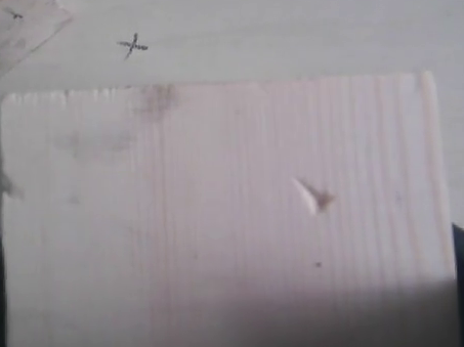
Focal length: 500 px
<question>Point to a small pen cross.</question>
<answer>column 134, row 45</answer>
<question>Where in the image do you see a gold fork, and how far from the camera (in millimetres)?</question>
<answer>Gold fork not visible</answer>
